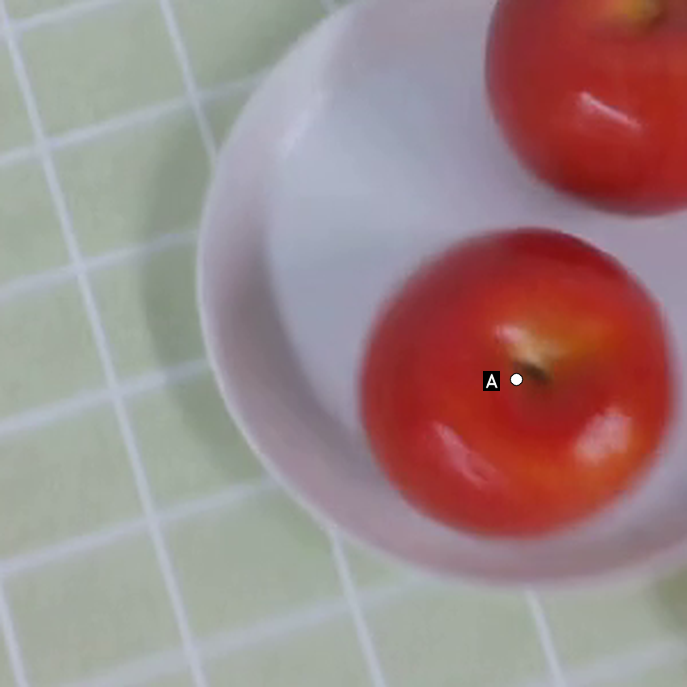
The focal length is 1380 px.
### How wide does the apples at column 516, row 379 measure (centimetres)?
Roughly 7.7 cm

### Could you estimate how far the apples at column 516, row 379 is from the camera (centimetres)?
Roughly 33.1 cm

